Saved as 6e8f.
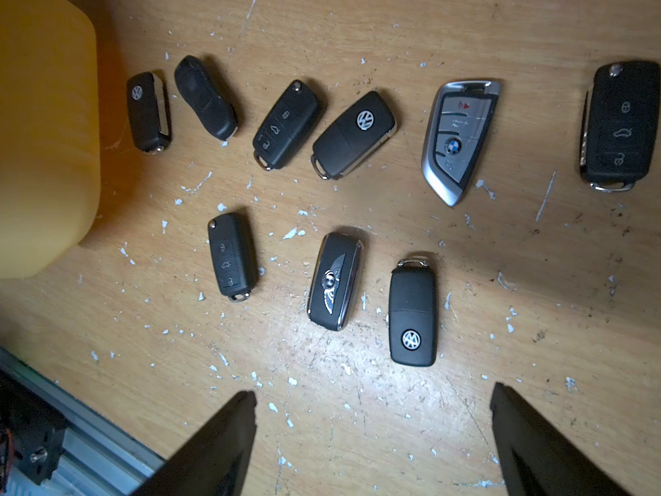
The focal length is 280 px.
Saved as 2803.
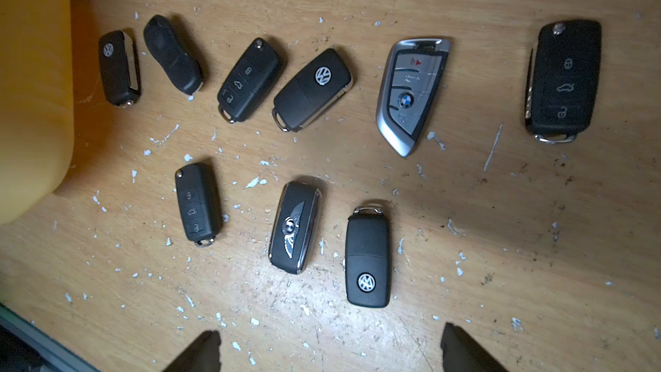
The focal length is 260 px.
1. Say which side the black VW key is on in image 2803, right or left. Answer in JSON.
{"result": "right"}
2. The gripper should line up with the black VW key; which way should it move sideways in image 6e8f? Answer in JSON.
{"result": "right"}
